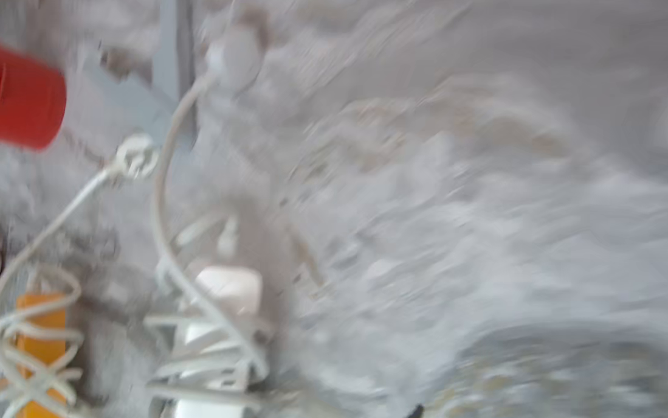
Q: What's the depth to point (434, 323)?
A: It's roughly 22.8 cm from the lens.
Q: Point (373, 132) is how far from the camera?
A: Maybe 25.3 cm.
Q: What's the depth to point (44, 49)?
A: Depth: 41.9 cm.
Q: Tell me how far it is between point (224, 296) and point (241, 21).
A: Close to 19.9 cm.
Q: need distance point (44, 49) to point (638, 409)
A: It's about 56.6 cm.
